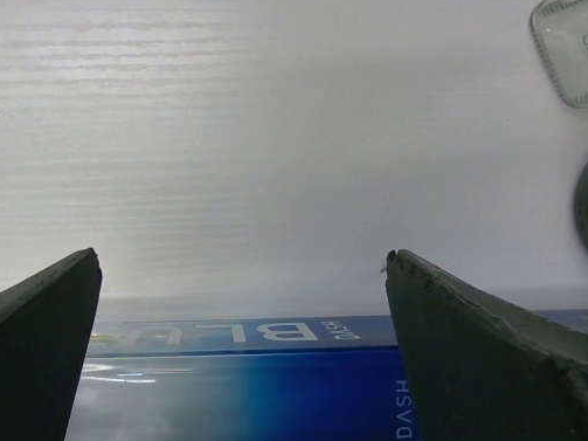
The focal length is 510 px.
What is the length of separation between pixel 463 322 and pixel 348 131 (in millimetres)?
137

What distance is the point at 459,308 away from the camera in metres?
0.103

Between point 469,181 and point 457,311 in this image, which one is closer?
point 457,311

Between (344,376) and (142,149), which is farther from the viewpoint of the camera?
(142,149)

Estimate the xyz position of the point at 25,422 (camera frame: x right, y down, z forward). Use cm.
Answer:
(-5.3, 4.0, 9.6)

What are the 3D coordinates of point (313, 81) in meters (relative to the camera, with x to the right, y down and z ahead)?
(0.008, -0.061, 0.222)

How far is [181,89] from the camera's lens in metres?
0.213

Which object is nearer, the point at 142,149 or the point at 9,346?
the point at 9,346

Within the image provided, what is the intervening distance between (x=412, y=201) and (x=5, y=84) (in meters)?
0.183

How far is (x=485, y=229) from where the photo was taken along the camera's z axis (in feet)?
0.773

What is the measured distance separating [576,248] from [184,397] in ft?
0.617

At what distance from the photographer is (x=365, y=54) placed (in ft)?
0.742

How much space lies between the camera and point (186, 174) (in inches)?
8.41

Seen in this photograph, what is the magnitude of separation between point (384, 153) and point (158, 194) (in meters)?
0.101

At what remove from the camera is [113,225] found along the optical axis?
20.9cm

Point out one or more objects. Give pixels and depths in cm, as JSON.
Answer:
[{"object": "blue label", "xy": [244, 388], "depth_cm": 16.4}]

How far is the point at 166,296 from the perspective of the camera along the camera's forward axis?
213 mm

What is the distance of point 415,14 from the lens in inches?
9.05
